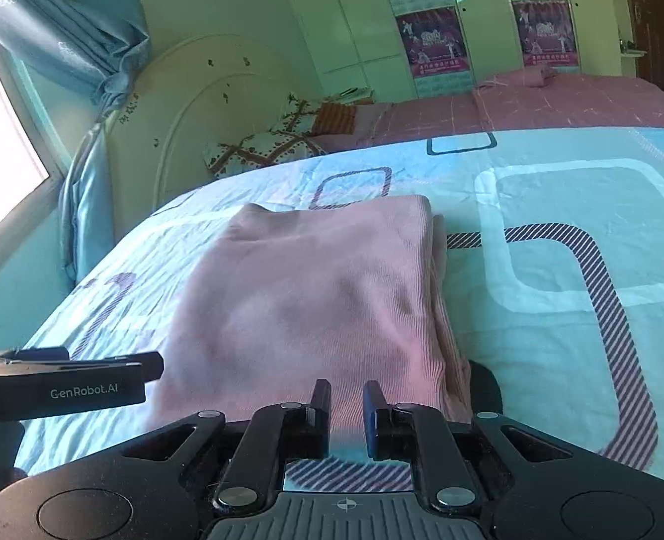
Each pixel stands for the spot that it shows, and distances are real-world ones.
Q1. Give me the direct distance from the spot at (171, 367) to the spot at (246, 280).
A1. 3.8 in

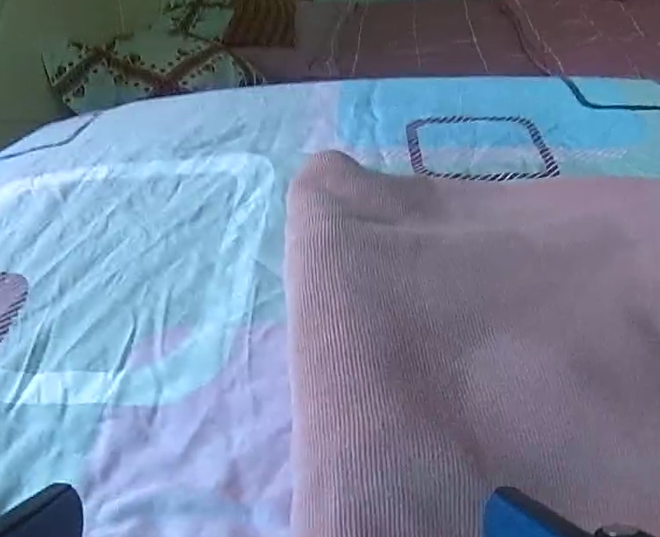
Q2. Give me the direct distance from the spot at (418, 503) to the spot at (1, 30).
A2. 40.2 in

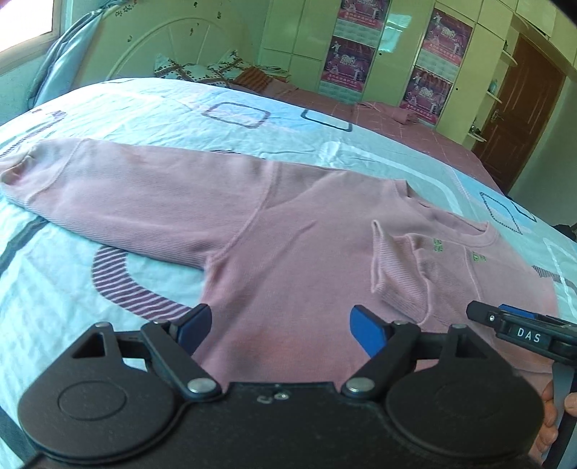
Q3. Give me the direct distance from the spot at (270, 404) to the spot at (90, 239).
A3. 8.5 in

